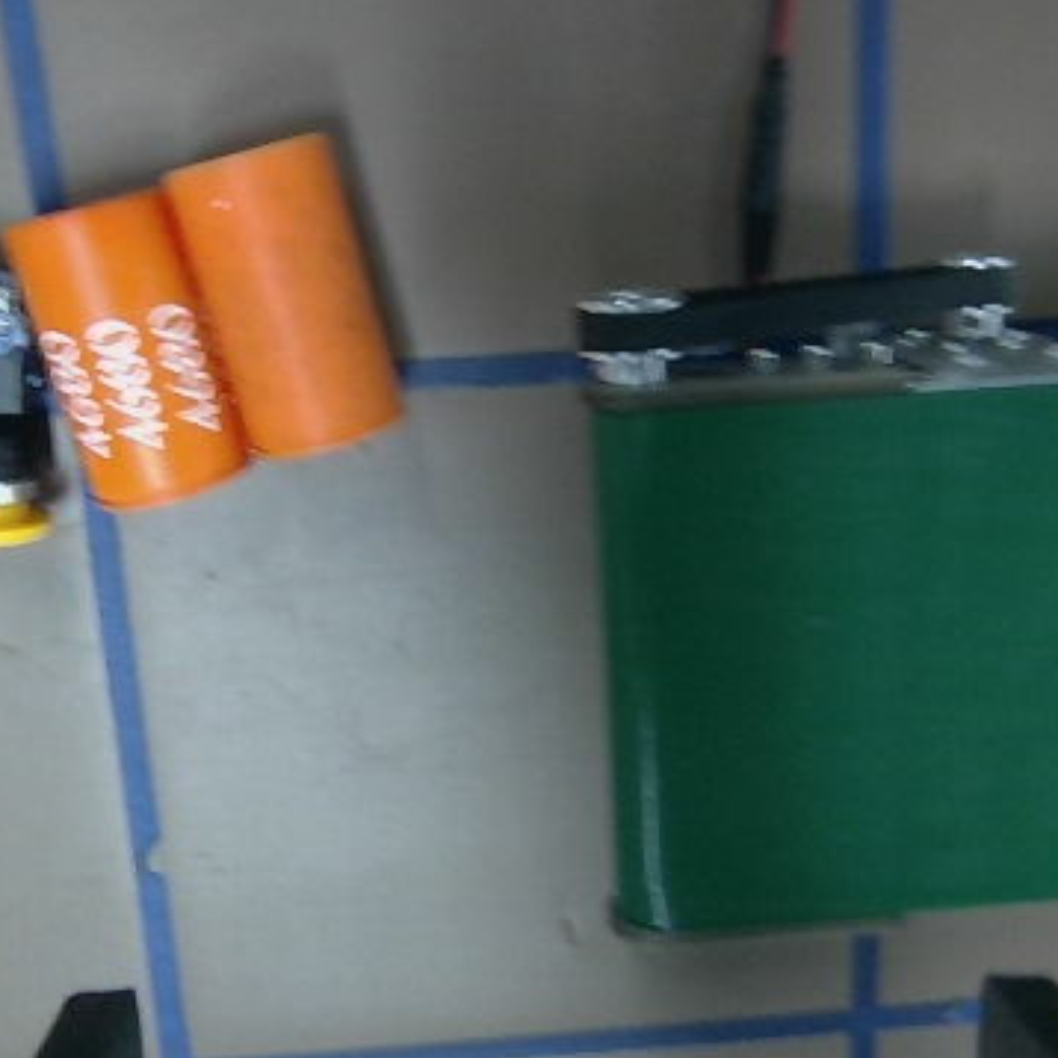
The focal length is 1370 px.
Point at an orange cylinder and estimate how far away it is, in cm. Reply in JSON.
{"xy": [267, 229], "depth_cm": 35.9}
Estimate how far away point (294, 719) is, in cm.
44.4
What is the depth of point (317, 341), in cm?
36.8
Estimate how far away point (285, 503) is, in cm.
42.5
